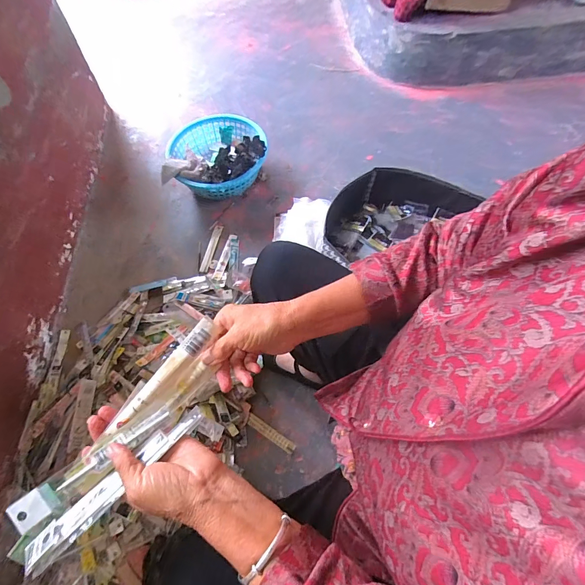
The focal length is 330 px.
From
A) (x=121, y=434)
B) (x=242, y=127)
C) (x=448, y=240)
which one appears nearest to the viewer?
(x=121, y=434)

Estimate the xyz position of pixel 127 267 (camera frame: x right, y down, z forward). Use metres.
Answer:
(-0.524, -0.076, 1.009)

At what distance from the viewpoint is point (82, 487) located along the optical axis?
271mm

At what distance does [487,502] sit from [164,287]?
0.94 meters

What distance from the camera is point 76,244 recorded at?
104.1cm

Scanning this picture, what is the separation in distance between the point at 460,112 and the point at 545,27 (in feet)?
1.21

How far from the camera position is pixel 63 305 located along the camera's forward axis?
37.30 inches

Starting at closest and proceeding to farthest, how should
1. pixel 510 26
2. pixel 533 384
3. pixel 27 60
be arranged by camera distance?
pixel 533 384
pixel 27 60
pixel 510 26

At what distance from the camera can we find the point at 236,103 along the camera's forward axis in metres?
1.43

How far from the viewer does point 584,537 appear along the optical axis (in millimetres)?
137

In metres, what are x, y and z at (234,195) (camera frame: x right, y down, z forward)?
(-0.201, -0.315, 1.115)

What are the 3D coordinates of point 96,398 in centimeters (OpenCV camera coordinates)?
(-50.3, 27.3, 78.4)

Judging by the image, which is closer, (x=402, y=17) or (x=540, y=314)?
(x=540, y=314)

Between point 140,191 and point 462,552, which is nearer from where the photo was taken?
point 462,552

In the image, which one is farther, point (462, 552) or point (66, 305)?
point (66, 305)

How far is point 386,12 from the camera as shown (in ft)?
4.58

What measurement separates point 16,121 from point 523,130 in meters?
1.63

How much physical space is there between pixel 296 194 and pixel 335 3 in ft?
4.53

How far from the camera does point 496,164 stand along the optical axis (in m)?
1.27

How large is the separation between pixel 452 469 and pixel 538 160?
1433mm

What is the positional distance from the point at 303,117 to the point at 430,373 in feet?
4.44

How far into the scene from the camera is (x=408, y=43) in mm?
1376

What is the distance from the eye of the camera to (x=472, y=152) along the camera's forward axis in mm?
1295
